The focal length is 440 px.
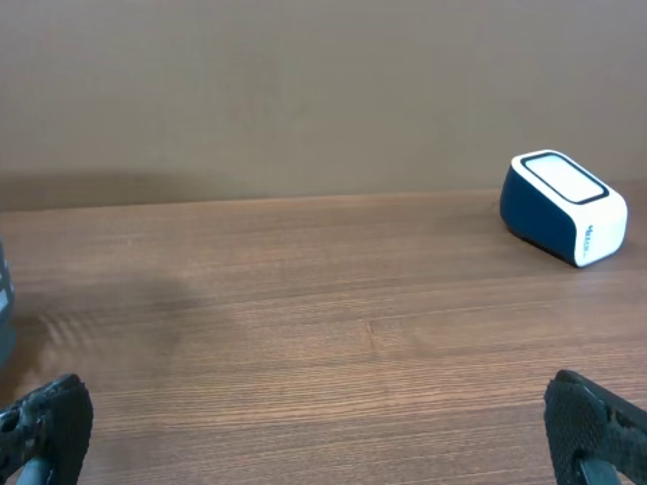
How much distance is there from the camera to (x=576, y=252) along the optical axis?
45.3 centimetres

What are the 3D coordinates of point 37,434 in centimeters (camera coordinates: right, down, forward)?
(-4.9, 3.3, 7.4)

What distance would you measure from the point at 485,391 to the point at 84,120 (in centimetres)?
56.7

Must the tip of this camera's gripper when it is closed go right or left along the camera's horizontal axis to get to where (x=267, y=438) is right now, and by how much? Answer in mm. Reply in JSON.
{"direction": "left", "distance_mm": 35}

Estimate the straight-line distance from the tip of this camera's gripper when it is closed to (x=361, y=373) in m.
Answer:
0.254

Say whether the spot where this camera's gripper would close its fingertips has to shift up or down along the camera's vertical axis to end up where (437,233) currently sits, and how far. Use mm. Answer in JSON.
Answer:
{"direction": "up", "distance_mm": 45}

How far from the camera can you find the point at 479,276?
451 mm

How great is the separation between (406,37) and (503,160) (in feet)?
0.763

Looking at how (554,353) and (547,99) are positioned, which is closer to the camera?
(554,353)

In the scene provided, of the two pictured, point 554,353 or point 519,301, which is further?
point 519,301

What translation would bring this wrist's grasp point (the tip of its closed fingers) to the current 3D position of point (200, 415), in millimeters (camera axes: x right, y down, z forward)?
(-85, 88, 210)

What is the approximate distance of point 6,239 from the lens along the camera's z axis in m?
0.530

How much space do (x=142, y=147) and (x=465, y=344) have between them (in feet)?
1.580

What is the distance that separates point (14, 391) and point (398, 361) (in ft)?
0.966

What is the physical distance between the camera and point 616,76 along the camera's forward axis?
1.961 ft

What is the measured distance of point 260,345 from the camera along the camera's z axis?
0.367m

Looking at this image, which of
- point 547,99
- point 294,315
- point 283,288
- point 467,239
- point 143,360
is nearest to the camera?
point 143,360

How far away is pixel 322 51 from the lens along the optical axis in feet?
1.813

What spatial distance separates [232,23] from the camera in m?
0.528

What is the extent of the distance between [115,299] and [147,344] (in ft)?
0.269

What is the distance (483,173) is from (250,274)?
39.4 centimetres

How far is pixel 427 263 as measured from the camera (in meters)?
0.476

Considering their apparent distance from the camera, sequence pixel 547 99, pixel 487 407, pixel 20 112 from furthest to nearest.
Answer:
1. pixel 547 99
2. pixel 20 112
3. pixel 487 407

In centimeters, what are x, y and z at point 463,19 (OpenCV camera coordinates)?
(17.5, -28.0, 54.7)

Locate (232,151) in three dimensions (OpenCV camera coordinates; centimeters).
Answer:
(-12.7, -12.6, 60.7)

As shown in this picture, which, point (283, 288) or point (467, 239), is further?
point (467, 239)

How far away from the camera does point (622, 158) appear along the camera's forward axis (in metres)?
0.661
